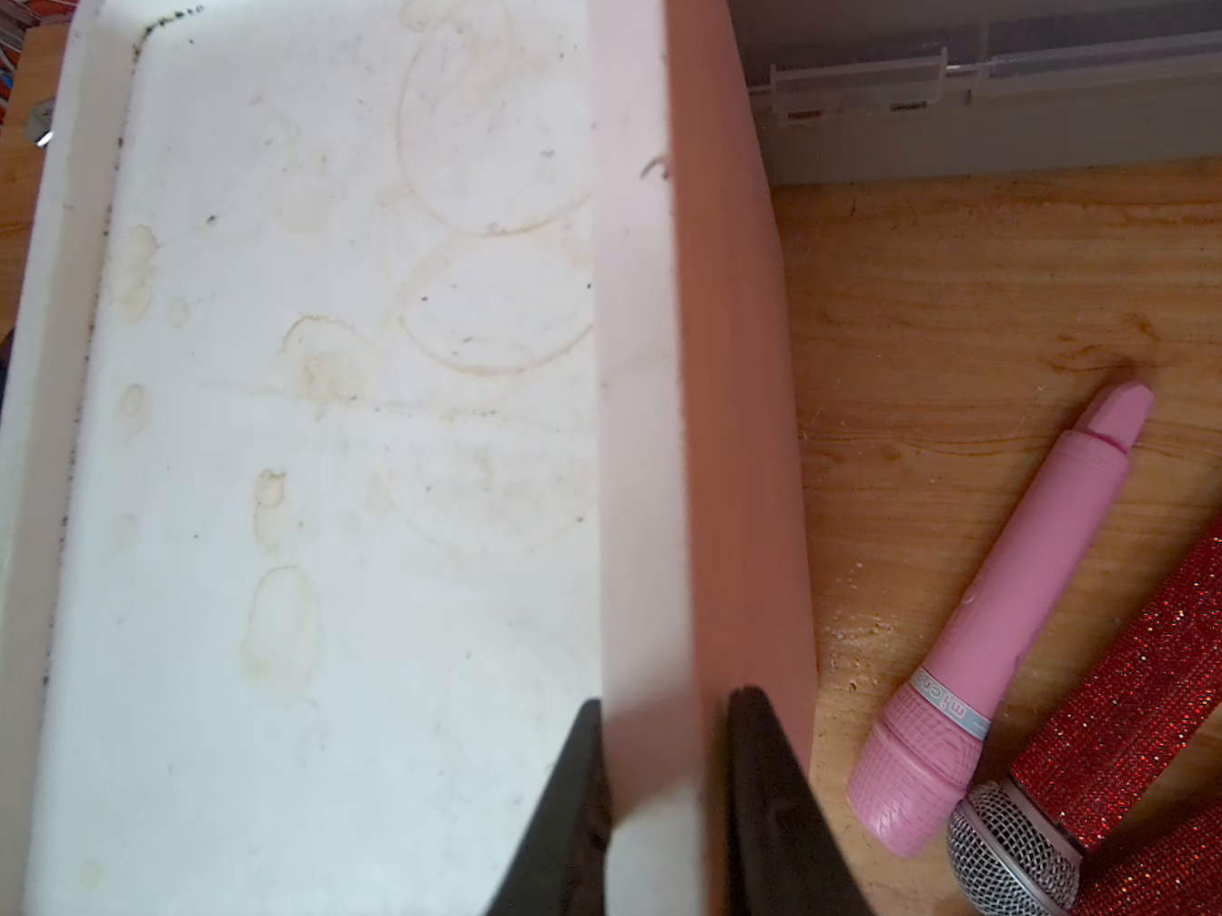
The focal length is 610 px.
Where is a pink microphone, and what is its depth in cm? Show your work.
Pixel: (924, 745)
Opposite edges: (878, 839), (1109, 388)
Size in pixels = sqrt((1109 - 878)**2 + (839 - 388)**2) = 507 px
Real size ~ 22.8 cm
Depth = focal length * real size / size in pixels = 610 * 22.8 / 507 = 27.4 cm
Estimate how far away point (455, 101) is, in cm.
14.5
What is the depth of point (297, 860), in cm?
12.5
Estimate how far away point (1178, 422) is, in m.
0.30
